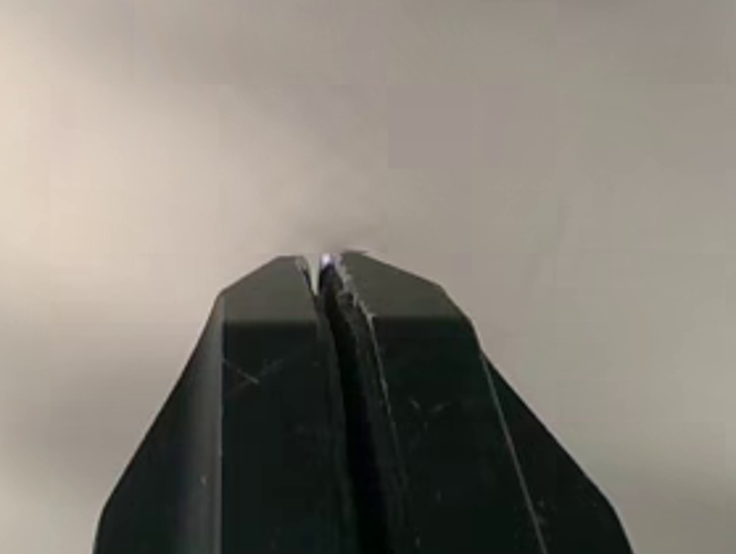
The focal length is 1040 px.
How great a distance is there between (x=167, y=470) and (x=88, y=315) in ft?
0.174

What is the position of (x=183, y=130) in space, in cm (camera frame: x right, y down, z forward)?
(-2.2, -1.8, 12.1)

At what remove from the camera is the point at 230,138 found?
121 mm

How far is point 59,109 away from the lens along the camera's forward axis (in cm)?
12.1

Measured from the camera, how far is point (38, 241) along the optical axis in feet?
0.384

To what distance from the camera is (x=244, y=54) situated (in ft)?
0.404

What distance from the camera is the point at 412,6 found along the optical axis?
0.410 feet

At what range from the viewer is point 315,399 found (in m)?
0.069

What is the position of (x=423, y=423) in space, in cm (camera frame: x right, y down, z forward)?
(0.3, 0.9, 6.9)

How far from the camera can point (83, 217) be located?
0.118 m

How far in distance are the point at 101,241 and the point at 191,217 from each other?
0.036ft

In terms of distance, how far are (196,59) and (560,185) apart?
0.045 meters

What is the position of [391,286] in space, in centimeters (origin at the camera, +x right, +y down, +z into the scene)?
(0.2, 0.1, 8.4)

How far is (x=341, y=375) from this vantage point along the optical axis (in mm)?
75

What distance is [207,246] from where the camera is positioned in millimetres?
118
